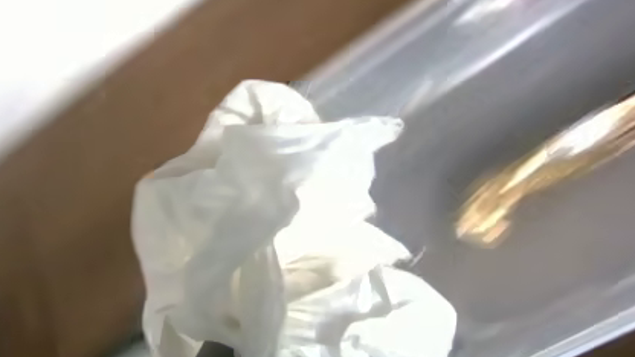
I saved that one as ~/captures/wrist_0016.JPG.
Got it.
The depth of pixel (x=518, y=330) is 0.329 m.
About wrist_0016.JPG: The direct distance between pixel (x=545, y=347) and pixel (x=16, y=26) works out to 0.472 m.
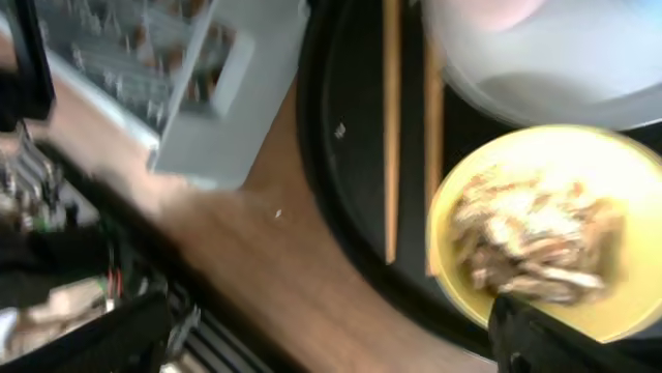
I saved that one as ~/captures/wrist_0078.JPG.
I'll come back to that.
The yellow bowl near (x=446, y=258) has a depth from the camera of 0.195 m.
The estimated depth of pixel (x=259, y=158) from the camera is 0.304 m.
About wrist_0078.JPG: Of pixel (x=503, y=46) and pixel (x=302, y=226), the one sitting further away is pixel (x=302, y=226).
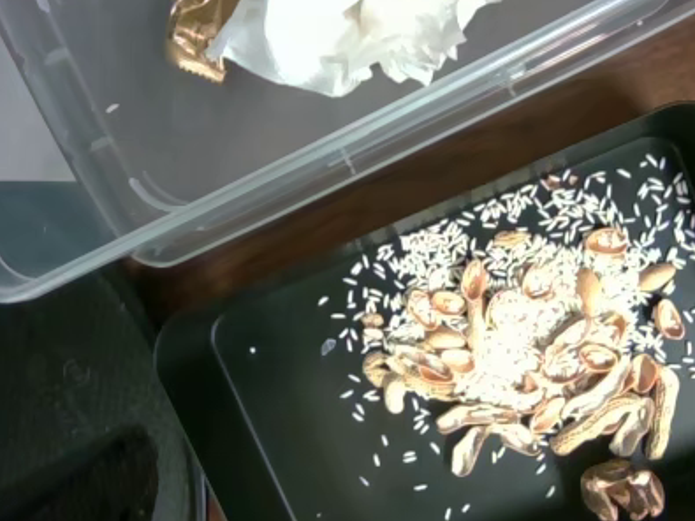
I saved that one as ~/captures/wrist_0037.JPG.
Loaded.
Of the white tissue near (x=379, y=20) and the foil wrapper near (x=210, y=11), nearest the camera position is the white tissue.
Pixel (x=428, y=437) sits 0.290 m from the camera.
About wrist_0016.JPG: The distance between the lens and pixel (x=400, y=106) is 0.380 m.
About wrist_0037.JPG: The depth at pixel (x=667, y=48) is 0.253 m.
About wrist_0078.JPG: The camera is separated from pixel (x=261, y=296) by 0.314 m.
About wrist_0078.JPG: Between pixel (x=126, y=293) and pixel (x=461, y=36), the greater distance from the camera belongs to pixel (x=126, y=293).
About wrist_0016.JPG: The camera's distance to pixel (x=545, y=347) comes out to 0.324 m.
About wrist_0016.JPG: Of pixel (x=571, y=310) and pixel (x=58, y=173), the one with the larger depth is pixel (x=58, y=173).
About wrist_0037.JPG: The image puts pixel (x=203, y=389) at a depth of 0.296 m.
